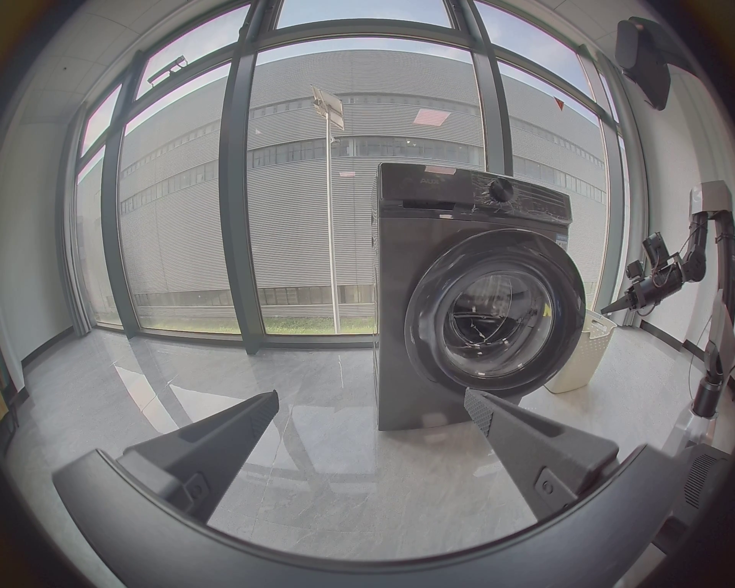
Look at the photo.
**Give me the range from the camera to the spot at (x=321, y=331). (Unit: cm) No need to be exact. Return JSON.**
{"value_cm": 124}

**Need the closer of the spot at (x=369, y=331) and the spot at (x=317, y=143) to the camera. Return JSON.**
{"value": "spot at (x=317, y=143)"}

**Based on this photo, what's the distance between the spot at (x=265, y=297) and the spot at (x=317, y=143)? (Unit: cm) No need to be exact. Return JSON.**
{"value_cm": 95}

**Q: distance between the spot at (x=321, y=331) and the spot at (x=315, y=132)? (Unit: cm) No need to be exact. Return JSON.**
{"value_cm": 117}

